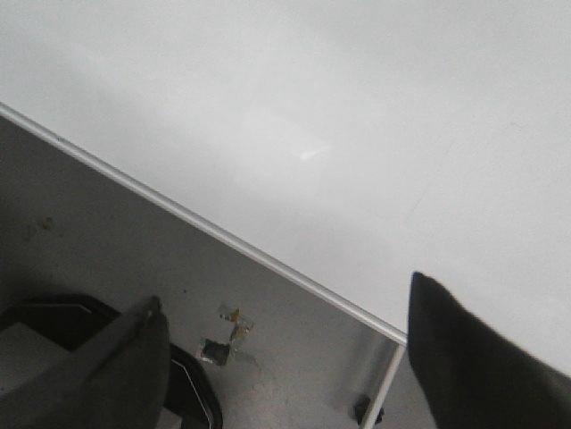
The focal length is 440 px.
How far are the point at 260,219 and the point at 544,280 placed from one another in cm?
25.4

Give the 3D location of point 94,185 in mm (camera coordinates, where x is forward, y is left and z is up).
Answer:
(1168, 499, 50)

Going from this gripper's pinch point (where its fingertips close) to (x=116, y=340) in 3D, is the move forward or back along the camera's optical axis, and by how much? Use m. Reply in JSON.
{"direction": "back", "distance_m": 0.029}

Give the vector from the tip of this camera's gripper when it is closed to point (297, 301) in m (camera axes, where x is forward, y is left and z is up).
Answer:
(1.046, -0.036, -0.225)

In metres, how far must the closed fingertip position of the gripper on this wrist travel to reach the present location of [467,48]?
0.24

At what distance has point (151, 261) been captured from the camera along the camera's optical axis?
1.15 meters

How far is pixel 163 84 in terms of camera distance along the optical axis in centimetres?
39.1

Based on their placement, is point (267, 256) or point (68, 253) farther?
point (68, 253)

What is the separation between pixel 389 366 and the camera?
1.06m

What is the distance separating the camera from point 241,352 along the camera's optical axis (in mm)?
1118

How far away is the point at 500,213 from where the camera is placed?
0.34m

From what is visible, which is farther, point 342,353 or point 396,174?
point 342,353

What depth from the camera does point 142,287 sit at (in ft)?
3.70

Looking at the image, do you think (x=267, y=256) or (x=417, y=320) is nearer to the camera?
(x=417, y=320)

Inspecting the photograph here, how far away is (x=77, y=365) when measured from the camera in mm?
79

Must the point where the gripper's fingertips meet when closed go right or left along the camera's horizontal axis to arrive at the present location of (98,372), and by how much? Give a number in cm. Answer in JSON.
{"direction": "left", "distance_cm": 3.5}

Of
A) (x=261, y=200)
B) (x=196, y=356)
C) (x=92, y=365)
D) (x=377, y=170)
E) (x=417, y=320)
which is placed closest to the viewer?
(x=92, y=365)

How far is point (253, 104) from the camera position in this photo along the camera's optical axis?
1.208ft

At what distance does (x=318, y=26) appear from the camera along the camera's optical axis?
0.31 meters

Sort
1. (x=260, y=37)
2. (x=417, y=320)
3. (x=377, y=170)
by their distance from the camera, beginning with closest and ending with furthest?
(x=417, y=320) < (x=260, y=37) < (x=377, y=170)

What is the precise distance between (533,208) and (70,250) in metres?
1.08

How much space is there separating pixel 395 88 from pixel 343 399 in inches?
38.82

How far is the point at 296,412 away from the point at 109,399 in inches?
44.25

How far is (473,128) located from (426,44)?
6.9cm

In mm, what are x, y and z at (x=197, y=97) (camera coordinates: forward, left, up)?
(386, 75, 93)

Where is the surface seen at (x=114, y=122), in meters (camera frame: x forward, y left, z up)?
(0.439, 0.167, 0.081)

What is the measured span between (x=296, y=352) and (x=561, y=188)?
920 millimetres
